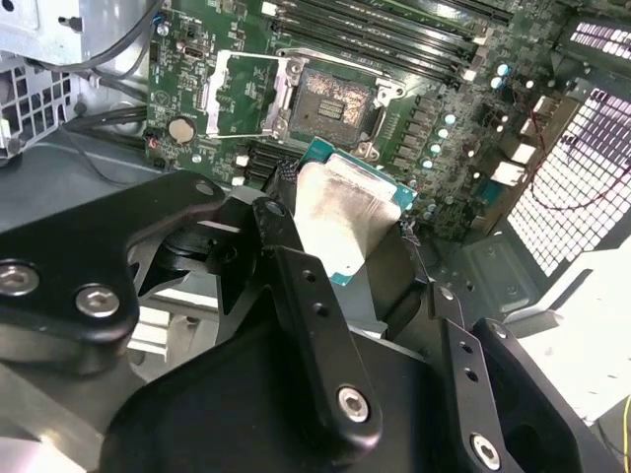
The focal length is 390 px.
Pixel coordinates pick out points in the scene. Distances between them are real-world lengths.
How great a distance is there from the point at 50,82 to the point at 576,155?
1.240 ft

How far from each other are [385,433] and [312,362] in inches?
0.73

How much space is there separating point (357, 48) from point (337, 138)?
69mm

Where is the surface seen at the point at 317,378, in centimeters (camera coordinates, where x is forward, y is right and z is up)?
(6.3, 0.1, -2.3)

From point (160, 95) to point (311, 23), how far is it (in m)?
0.13

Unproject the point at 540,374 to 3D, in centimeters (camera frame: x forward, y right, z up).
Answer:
(9.8, 5.7, -3.6)

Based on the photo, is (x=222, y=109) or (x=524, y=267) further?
(x=222, y=109)

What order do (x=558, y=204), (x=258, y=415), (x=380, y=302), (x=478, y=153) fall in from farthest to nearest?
(x=478, y=153)
(x=558, y=204)
(x=380, y=302)
(x=258, y=415)

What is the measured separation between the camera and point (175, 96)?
0.31 meters

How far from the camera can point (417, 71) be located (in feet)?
0.96

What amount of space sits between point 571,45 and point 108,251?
32.0 cm

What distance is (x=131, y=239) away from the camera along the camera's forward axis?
75 mm

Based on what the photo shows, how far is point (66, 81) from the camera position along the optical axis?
30.3 centimetres

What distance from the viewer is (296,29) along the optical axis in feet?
0.91

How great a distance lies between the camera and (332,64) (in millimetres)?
291

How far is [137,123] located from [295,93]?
0.14m

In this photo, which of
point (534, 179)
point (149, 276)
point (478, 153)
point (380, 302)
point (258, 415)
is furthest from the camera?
point (478, 153)

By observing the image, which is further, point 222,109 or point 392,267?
point 222,109

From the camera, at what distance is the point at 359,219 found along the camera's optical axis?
0.15 m

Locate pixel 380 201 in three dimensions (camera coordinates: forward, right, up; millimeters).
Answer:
(145, 25, 12)

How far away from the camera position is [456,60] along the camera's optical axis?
0.29m

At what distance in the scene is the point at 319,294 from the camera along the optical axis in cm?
8.3

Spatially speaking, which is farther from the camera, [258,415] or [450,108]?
[450,108]
